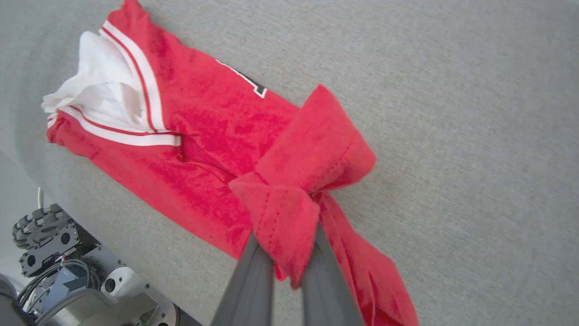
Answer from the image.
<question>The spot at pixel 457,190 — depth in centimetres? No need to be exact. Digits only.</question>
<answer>18</answer>
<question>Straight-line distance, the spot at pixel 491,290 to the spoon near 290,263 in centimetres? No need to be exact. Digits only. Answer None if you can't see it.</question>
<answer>None</answer>
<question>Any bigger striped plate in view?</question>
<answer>No.</answer>
